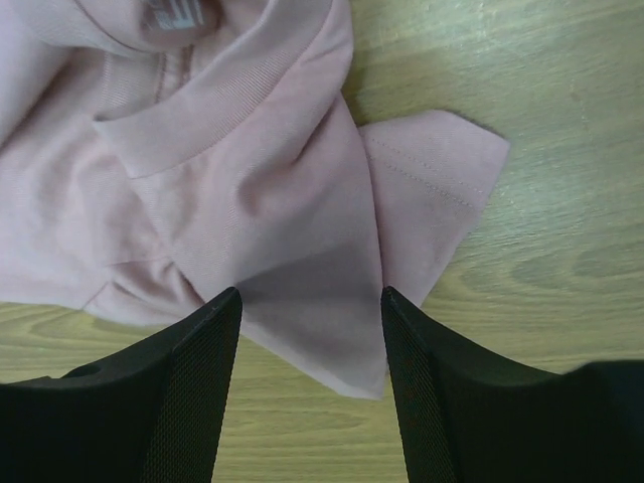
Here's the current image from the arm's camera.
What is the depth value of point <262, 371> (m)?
Looks like 0.205 m.
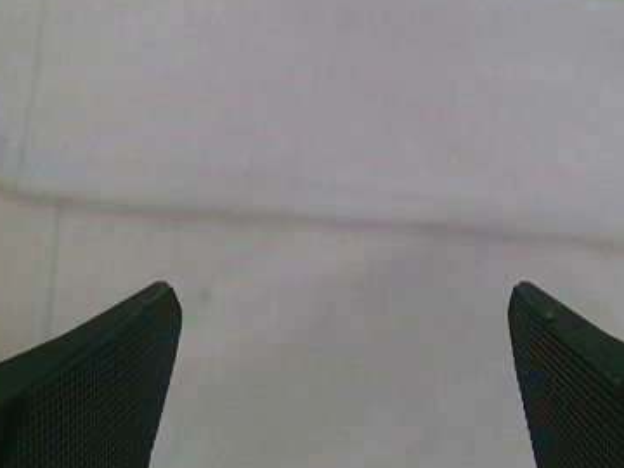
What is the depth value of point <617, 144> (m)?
Looks like 0.273 m.
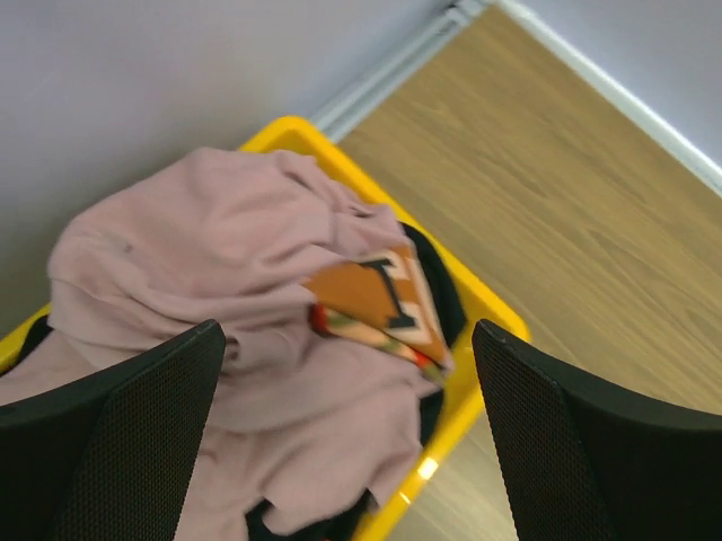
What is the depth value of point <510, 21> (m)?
Looks like 0.475 m.
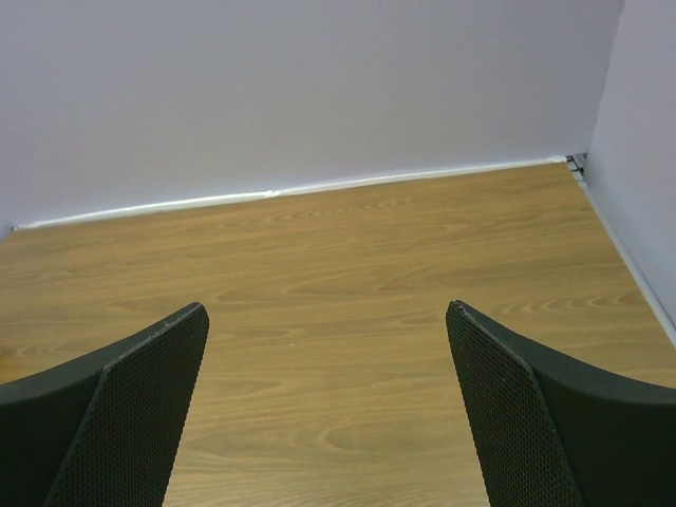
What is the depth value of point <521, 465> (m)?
Looks like 0.089 m.
